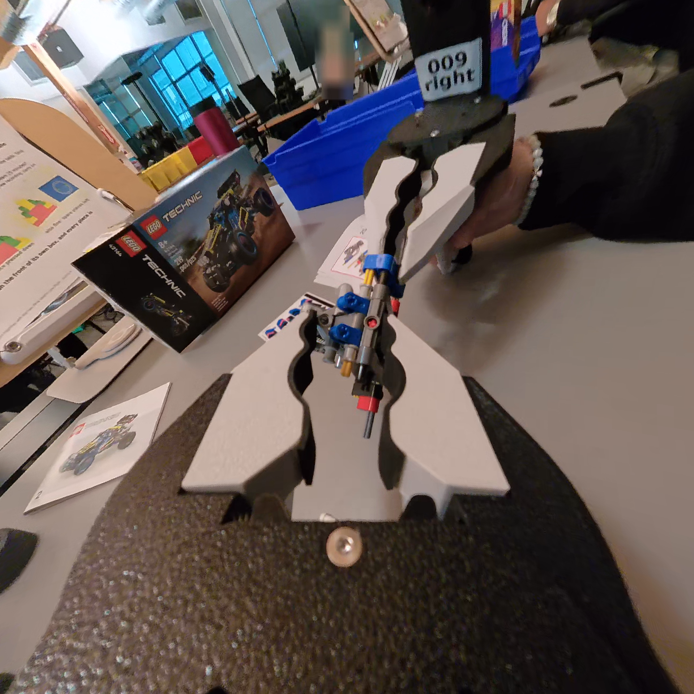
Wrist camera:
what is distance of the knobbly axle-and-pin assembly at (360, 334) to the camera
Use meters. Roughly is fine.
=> 0.14m
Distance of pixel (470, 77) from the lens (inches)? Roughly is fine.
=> 8in
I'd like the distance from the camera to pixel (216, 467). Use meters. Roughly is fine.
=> 0.07m
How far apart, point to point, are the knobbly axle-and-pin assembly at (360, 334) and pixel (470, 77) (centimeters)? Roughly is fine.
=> 19cm
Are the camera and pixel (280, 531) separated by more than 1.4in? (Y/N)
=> Y
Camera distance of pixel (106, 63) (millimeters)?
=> 4860mm
